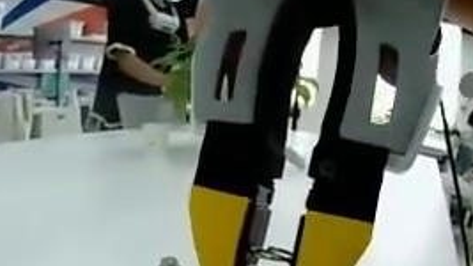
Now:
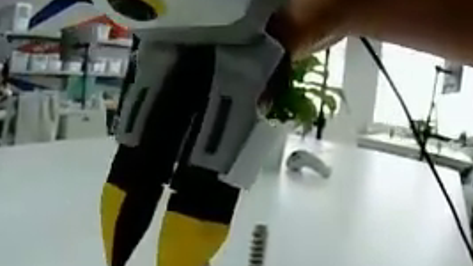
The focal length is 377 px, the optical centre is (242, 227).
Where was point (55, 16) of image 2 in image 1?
[28, 14]
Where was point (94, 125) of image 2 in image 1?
[69, 122]
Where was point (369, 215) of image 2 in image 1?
hidden
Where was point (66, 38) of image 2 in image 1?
[39, 35]
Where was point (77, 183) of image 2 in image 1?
[50, 183]
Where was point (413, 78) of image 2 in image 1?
hidden
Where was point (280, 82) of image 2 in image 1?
moved
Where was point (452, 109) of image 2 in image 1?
hidden
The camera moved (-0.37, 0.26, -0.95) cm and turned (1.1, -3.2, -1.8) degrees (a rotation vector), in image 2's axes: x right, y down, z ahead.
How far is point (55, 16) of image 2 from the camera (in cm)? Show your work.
Match in image 1: (28, 14)
Lens distortion: too large to triangulate
Depth ≈ 397.2 cm
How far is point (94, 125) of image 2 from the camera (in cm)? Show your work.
Match in image 1: (69, 122)
Lens distortion: too large to triangulate
Depth ≈ 319.1 cm
